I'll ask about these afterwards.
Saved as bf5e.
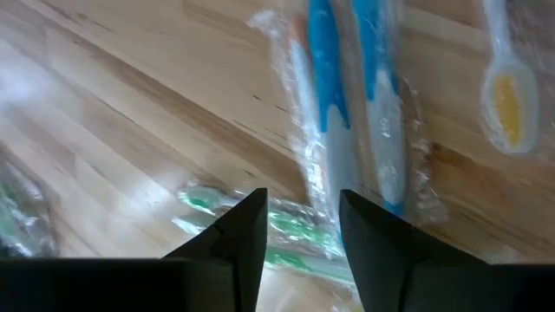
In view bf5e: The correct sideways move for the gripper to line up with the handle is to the right.
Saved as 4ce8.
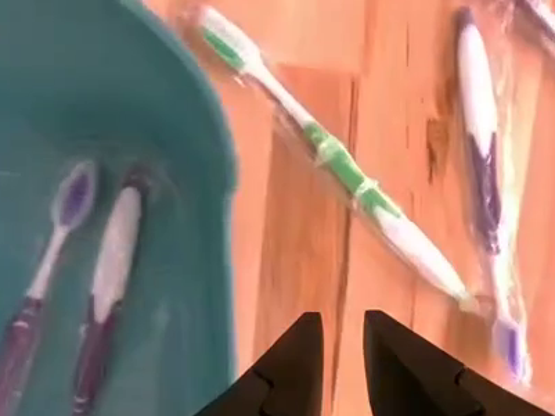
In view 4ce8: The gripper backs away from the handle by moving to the right.
